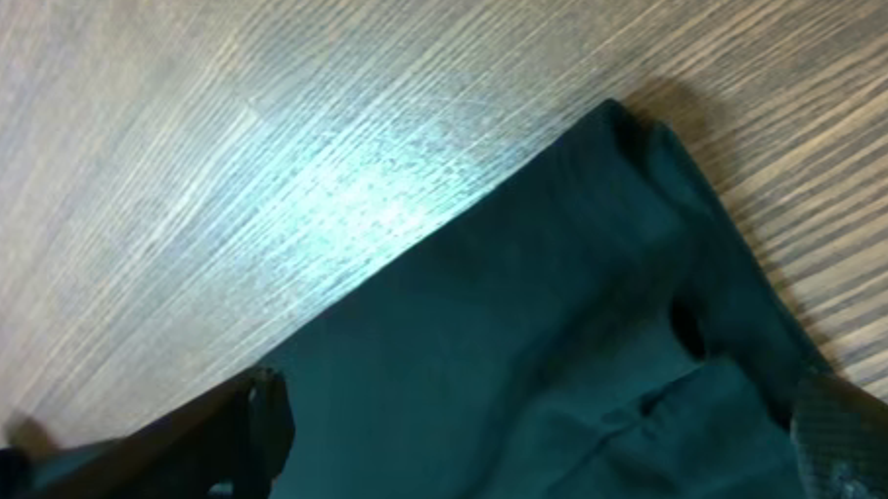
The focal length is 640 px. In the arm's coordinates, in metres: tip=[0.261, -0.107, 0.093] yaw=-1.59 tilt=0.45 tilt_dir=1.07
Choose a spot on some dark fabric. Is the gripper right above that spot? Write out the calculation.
Dark fabric: at (550, 374)
Spot straight below the gripper: (678, 218)
Gap right in the picture ≈ -0.040 m
Gap up in the picture ≈ -0.061 m
Picture right, in the arm's axes = (cos(yaw), sin(yaw)) = (cos(-1.59), sin(-1.59)) = (-0.019, -1.000)
Picture up, in the arm's axes = (-sin(yaw), cos(yaw)) = (1.000, -0.019)
Move = gap right * picture right + gap up * picture up = -0.040 * (-0.019, -1.000) + (-0.061) * (1.000, -0.019) = (-0.060, 0.041) m
Goal = tip + move = (0.261, -0.107) + (-0.060, 0.041) = (0.201, -0.066) m
Distance to move = sqrt((-0.060)^2 + 0.041^2) = 0.073 m
Lined up (within 0.02 m)? 0.073 >= 0.02, so no
